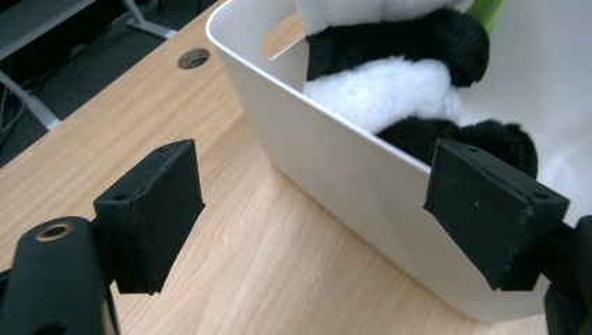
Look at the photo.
Let me know the depth of the spot at pixel (548, 179). In centimeters, please.

About 24.7 cm

Does the spot at pixel (425, 150) appear closer to the camera than the spot at pixel (175, 110) in this picture?

Yes

Figure out whether the spot at pixel (150, 300) or the spot at pixel (465, 59) is nearer the camera.

The spot at pixel (465, 59)

Please tell me the depth of the spot at pixel (388, 289) as seen from the camera. In centimeters, please.

About 22.7 cm

depth from camera for the spot at pixel (363, 243)
In centimeters, please.

About 25.0 cm

